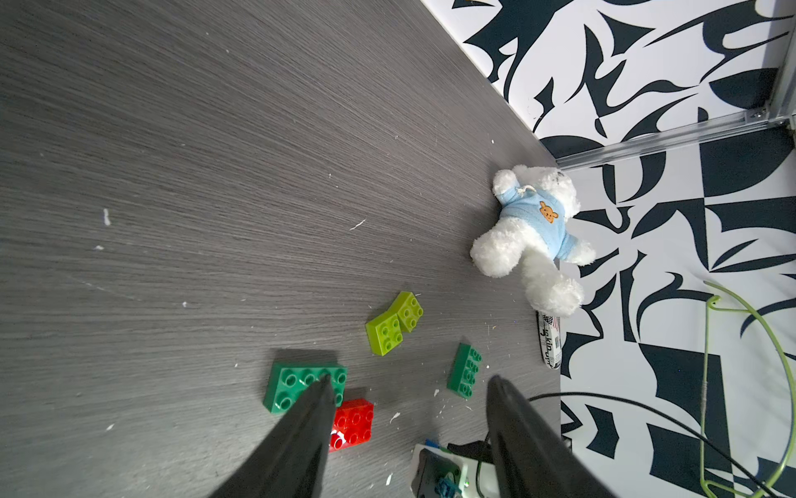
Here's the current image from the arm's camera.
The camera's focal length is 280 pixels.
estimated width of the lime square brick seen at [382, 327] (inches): 1.4
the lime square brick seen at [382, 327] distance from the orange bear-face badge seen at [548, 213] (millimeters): 359
